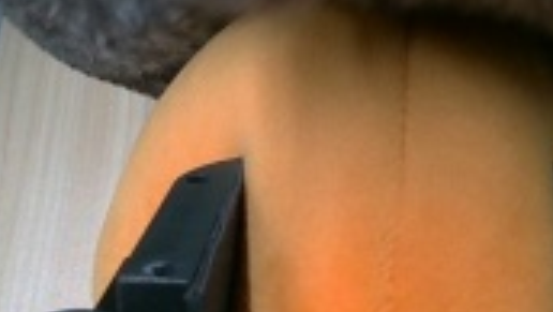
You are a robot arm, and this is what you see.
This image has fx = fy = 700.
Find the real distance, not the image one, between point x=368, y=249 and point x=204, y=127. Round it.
3cm
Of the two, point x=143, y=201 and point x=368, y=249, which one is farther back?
point x=143, y=201
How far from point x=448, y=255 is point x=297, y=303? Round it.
2cm
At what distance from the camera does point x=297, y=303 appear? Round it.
8cm
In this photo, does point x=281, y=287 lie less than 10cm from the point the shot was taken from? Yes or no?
yes
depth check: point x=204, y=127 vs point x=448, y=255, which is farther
point x=204, y=127
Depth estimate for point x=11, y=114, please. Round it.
26cm
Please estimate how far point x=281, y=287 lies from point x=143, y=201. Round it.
3cm
